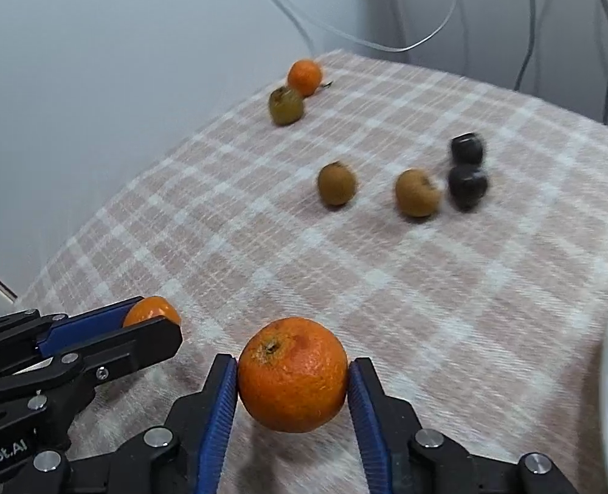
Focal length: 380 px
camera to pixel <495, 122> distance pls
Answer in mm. 251 mm
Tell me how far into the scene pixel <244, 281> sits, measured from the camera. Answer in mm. 210 mm
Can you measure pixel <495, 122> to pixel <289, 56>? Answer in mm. 265 mm
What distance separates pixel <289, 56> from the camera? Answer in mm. 413 mm
